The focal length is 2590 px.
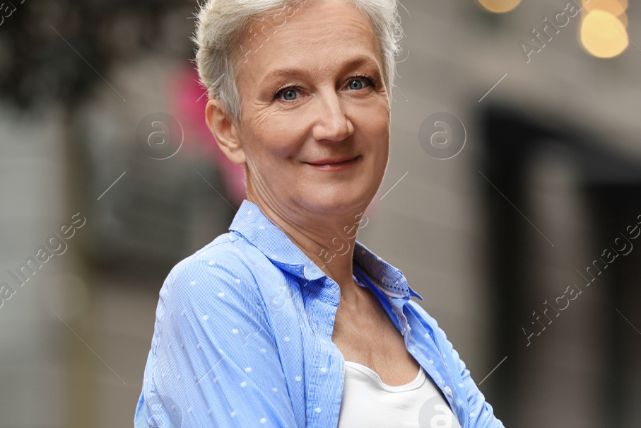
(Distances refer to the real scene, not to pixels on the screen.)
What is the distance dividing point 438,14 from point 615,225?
584 cm

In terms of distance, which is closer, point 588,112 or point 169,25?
point 169,25

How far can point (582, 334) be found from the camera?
1187 inches

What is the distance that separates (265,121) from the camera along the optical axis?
3973mm

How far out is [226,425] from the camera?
3.54m

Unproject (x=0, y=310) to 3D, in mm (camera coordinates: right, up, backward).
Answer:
(-2498, -750, -20220)

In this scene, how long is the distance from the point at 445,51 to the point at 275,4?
22182 millimetres

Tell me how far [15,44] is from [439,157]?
440 inches

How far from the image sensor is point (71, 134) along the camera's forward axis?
2048 centimetres

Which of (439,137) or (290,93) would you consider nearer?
(290,93)

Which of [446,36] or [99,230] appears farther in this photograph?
[446,36]

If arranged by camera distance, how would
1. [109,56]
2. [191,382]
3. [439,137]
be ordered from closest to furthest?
[191,382] → [109,56] → [439,137]

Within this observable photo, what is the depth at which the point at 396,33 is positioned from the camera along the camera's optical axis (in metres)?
4.41

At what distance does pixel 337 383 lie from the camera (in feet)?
12.1

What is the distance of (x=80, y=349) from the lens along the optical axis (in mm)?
20420

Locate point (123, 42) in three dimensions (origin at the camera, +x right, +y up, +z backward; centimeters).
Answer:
(-114, 99, -1505)

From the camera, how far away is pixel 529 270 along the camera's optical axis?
28.4 metres

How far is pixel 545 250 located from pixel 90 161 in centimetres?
939

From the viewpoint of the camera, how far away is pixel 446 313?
83.9ft

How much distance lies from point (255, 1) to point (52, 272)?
16.5m

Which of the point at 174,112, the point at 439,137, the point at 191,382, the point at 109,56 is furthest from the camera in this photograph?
the point at 439,137

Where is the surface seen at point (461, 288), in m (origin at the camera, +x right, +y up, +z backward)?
(1.43, -0.76, -26.33)

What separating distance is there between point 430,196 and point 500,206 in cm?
282
